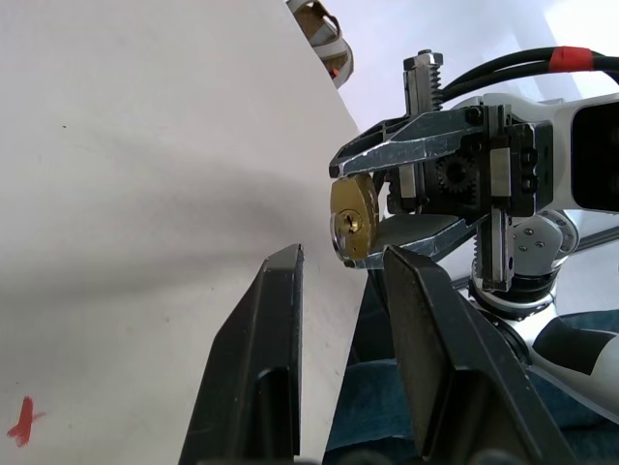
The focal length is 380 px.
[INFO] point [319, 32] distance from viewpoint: 84.9 cm.
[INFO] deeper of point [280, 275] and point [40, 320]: Point [40, 320].
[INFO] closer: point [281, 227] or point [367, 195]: Point [367, 195].
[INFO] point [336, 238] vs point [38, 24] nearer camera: Point [336, 238].
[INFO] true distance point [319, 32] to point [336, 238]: 86.0 cm.
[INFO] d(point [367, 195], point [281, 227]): 22.8 cm.
